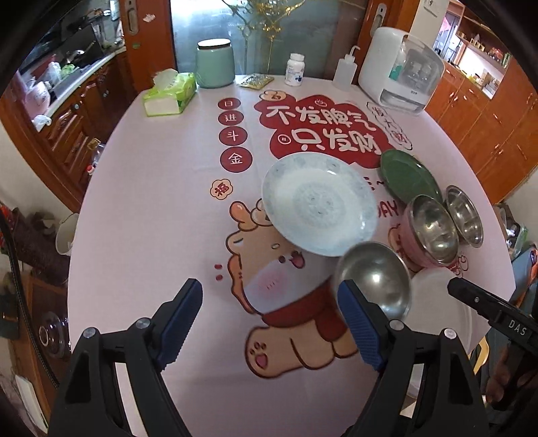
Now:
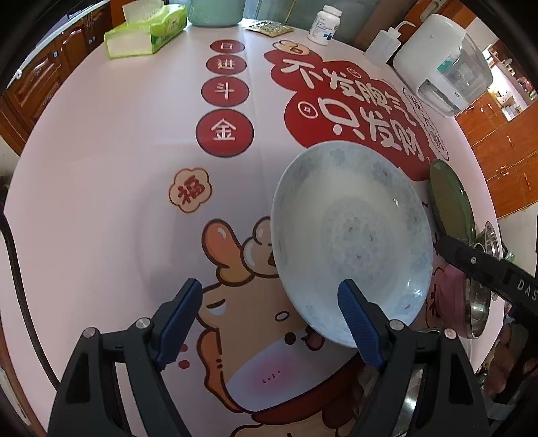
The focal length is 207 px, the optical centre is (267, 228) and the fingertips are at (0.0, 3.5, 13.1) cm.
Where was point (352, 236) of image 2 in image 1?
[314, 202]
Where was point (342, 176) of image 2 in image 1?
[304, 171]
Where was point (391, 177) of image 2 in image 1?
[339, 167]
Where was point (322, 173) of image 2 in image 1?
[291, 171]
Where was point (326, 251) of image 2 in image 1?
[297, 210]
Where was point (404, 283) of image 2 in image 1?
[357, 225]
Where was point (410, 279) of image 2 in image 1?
[363, 223]
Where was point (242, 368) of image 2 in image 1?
[254, 278]
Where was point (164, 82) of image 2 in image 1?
[194, 133]
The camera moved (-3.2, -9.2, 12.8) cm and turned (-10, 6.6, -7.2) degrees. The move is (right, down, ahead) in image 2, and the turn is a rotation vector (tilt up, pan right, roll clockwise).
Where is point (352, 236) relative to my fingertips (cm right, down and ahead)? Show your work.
In image 1: (314, 202)
Lens distortion: small
With the camera's turn undone = (314, 202) rotated by (10, -6.6, 7.2) degrees = (296, 170)
Shift in y = 170 - 236 = -66 px
Pixels from centre = 170 - 228 = -58 px
Depth = (focal length * move down - pixels from centre * move ahead) / shift = (207 * (-9.2) - (-58) * 12.8) / (-66) = (-1904.4 - (-742.4)) / (-66) = -1162 / (-66) = 17.6 cm
Right of the camera ~ 7.6 cm
Down from the camera ~ 0.8 cm
Offset = (right, down, depth) - fingertips = (7.6, 0.8, 17.6) - (0.0, 3.5, 13.1) = (7.6, -2.7, 4.5) cm
Between the fingers? no
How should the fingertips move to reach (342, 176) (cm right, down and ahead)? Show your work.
In image 1: (304, 171)
Lens distortion: small
With the camera's turn undone = (304, 171) rotated by (10, -6.6, 7.2) degrees = (291, 135)
Shift in x = 291 - 342 = -51 px
Pixels from centre = 291 - 267 = 24 px
Depth = (focal length * move right - pixels from centre * move ahead) / shift = (207 * (-3.2) - 24 * 12.8) / (-51) = (-662.4 - 307.2) / (-51) = -969.6 / (-51) = 19.0 cm
Right of the camera ~ 7.3 cm
Down from the camera ~ -5.0 cm
Offset = (right, down, depth) - fingertips = (7.3, -5.0, 19.0) - (0.0, 3.5, 13.1) = (7.3, -8.5, 5.9) cm
Between the fingers? no
